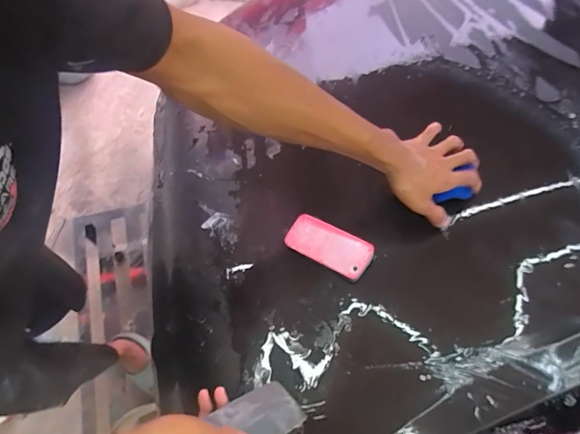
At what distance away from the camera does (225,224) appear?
2.093 ft

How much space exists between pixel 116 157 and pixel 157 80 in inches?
75.86

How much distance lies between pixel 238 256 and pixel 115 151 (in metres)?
1.764

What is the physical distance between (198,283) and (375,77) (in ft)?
1.685

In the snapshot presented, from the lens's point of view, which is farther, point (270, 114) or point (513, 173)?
point (513, 173)

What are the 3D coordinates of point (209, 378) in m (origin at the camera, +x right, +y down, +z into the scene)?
(-0.105, 0.211, 0.539)

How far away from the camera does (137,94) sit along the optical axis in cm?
218.8

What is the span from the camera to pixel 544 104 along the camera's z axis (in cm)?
65.6

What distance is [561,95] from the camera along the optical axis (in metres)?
0.656

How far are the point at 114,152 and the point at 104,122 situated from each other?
19.1cm

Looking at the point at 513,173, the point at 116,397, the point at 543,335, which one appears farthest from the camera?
the point at 116,397

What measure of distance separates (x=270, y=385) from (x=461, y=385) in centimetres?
22.9

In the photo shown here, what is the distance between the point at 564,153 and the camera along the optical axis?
2.066ft

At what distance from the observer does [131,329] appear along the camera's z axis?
4.292 ft

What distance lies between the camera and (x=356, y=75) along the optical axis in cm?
83.6

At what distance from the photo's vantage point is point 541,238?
52.5 cm

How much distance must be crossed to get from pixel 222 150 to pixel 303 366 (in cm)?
38.0

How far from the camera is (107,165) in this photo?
2.095 metres

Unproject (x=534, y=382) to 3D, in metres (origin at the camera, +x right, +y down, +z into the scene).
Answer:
(0.289, 0.196, 0.489)

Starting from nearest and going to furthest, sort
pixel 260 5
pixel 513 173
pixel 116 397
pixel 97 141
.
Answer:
pixel 513 173 < pixel 260 5 < pixel 116 397 < pixel 97 141

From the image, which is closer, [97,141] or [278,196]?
[278,196]

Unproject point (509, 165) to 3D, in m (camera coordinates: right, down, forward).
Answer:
(0.367, -0.086, 0.689)

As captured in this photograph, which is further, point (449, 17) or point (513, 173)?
point (449, 17)
